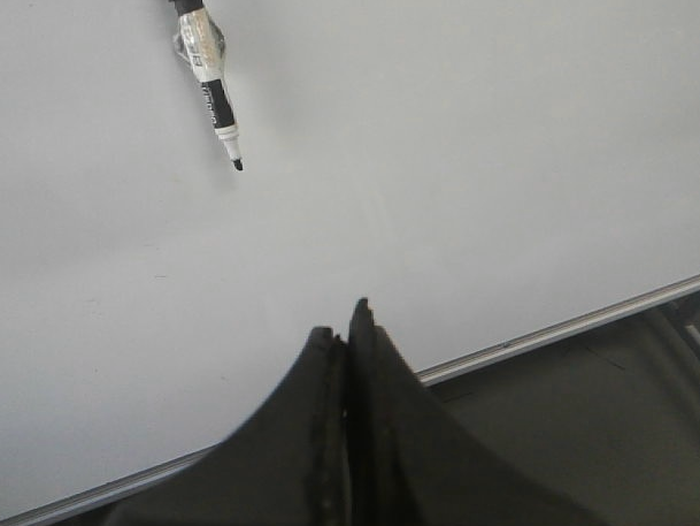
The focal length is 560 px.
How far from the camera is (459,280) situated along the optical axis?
46.9cm

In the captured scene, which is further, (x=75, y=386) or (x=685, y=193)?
(x=685, y=193)

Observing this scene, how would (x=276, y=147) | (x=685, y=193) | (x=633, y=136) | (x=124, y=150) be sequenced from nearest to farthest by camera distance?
(x=124, y=150) → (x=276, y=147) → (x=633, y=136) → (x=685, y=193)

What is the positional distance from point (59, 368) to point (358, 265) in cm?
22.4

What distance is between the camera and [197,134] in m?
0.365

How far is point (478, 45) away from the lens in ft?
1.296

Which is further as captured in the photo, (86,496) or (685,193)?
(685,193)

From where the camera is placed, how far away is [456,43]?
39.0 cm

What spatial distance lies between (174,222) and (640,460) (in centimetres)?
108.4

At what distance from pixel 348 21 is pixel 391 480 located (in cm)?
34.7

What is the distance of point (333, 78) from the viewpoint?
37.6cm

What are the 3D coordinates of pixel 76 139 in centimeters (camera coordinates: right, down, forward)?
(-16.8, -7.6, 34.6)

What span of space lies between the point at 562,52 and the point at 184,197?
11.57 inches

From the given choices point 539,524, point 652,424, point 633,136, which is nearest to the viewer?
point 539,524

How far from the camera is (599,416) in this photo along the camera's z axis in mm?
1168

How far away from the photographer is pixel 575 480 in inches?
43.28

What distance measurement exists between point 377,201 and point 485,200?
91 mm

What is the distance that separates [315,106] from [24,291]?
0.226 meters

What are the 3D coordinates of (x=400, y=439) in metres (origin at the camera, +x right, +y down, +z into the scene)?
(0.007, 0.023, 0.075)

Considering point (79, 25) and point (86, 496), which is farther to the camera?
point (86, 496)

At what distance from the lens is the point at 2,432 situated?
0.406 metres

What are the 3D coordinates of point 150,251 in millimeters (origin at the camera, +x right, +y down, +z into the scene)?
(-136, -8, 386)

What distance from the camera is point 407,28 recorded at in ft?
1.237
